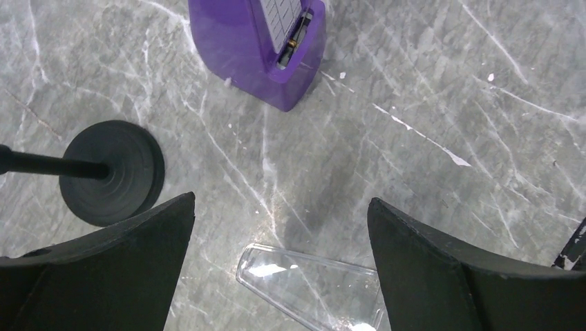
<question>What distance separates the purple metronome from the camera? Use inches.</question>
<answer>about 8.5 inches</answer>
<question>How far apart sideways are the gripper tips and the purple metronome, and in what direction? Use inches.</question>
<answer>left by 0.7 inches</answer>
